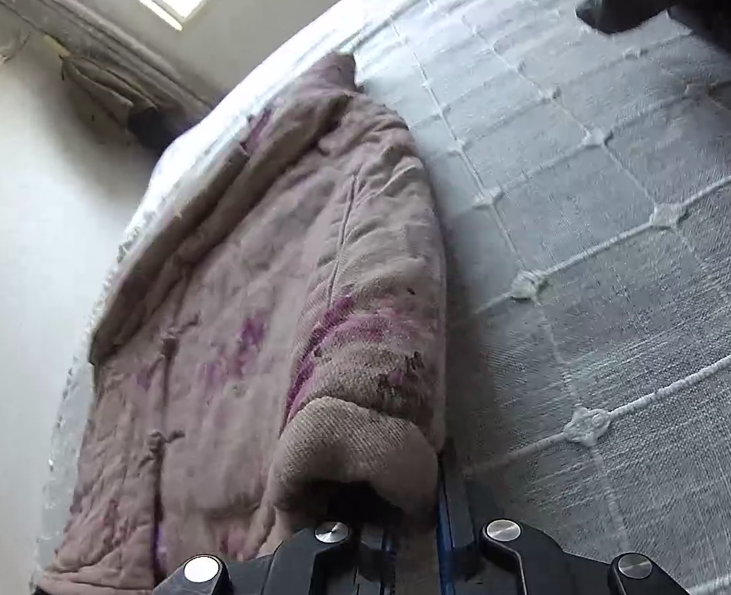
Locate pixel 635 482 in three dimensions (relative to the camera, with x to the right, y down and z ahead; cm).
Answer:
(8.4, 5.8, 10.4)

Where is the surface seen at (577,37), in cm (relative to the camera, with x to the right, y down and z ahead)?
(15.2, -20.5, 25.0)

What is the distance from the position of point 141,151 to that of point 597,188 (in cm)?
282.0

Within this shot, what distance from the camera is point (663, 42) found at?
0.622 ft

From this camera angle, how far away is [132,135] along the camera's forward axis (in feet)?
7.113

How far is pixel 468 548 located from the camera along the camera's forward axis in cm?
7.0

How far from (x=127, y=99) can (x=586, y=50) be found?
8.136 feet

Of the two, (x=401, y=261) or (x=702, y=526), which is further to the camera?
(x=401, y=261)

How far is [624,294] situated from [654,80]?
0.150m

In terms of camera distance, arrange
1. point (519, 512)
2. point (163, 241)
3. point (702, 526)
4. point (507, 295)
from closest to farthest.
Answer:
point (702, 526) < point (519, 512) < point (507, 295) < point (163, 241)

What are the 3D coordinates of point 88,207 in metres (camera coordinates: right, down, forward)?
(-1.530, -0.515, 1.927)

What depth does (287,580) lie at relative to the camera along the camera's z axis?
0.063 m

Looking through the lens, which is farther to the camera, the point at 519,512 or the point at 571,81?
the point at 571,81

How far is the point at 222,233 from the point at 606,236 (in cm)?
29.6

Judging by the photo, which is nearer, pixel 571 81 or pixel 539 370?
pixel 539 370

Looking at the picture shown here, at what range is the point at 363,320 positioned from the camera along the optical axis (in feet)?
0.446

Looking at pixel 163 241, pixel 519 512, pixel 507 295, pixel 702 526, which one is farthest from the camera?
pixel 163 241

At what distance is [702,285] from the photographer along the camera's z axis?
0.119 meters

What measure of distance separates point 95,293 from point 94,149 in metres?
0.942

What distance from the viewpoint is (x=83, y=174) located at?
195.6 cm

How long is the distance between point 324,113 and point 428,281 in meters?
0.227

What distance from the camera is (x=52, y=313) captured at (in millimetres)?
1583

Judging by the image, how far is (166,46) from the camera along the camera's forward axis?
79.63 inches
